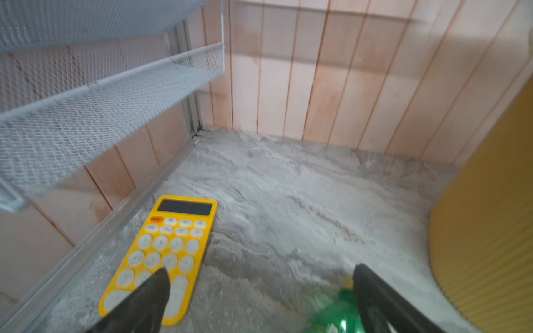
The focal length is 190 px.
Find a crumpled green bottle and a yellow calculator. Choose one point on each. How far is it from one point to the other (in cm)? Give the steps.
Crumpled green bottle: pixel (332, 314), depth ~ 16.2 cm
Yellow calculator: pixel (161, 253), depth ~ 21.7 cm
Difference in the image plane ~ 18.0 cm
Depth difference = 21.7 - 16.2 = 5.5 cm
Total distance = sqrt(difference in the image plane**2 + depth difference**2) = sqrt(18.0**2 + 5.5**2) = 18.8 cm
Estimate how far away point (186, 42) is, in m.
0.395
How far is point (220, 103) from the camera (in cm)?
47.6
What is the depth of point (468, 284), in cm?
18.8
